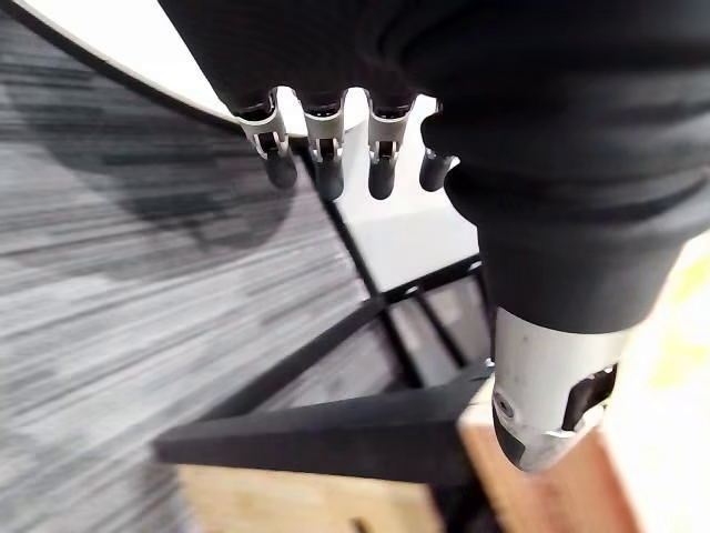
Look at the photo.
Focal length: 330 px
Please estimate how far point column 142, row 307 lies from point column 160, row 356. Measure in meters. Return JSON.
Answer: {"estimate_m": 0.086}
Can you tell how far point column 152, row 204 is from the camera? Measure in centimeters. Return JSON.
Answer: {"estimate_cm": 60.5}
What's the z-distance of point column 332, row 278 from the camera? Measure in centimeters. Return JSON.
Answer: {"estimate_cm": 81.3}
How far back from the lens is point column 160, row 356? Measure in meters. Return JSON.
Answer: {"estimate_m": 0.527}
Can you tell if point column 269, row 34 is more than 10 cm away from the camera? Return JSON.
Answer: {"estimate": false}
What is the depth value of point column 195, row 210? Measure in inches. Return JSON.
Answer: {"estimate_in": 25.9}
